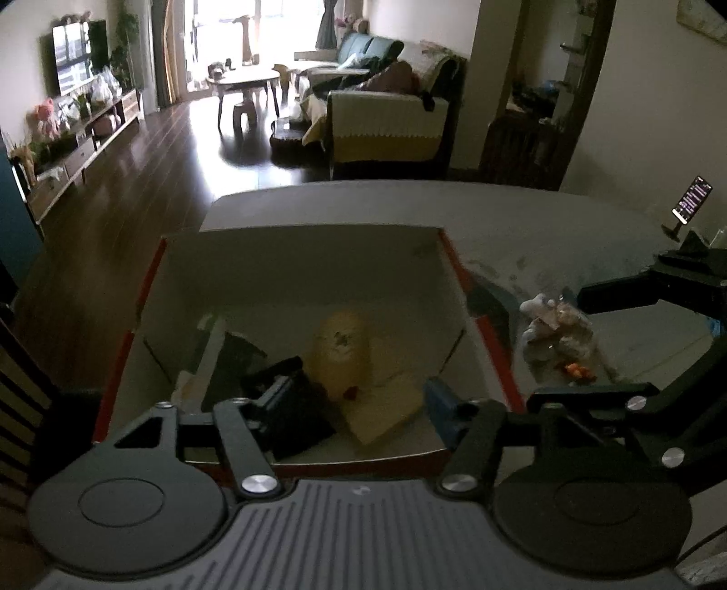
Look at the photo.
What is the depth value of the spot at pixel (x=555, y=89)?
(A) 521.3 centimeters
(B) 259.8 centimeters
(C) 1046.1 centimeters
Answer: B
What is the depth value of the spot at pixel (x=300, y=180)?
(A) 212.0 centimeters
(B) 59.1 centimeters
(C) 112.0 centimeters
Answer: A
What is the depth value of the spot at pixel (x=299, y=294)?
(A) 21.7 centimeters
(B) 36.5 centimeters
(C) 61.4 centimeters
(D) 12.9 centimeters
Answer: B
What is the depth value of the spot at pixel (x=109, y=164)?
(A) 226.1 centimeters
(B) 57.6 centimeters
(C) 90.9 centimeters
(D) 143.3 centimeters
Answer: A
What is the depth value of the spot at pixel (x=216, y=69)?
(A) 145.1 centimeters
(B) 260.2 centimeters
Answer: B
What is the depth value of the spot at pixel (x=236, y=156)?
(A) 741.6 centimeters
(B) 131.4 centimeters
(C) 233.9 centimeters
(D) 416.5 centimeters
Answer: C
